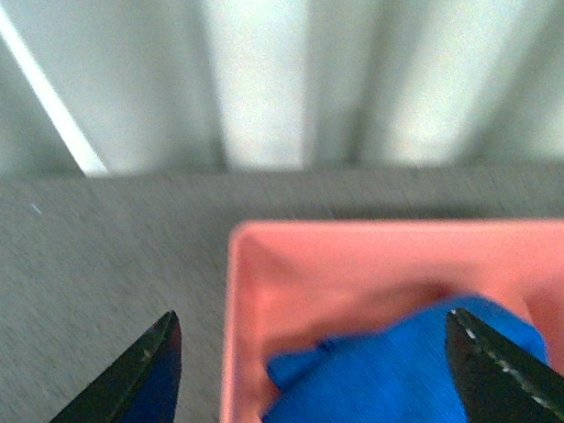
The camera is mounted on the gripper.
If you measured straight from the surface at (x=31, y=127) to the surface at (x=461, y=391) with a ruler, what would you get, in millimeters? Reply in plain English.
Somewhere around 471 mm.

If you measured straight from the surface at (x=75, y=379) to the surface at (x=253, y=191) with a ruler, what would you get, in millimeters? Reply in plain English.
Somewhere around 240 mm.

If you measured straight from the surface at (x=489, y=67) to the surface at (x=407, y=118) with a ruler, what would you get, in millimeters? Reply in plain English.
Somewhere around 85 mm.

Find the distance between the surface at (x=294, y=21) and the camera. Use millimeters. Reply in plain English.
Roughly 313 mm.

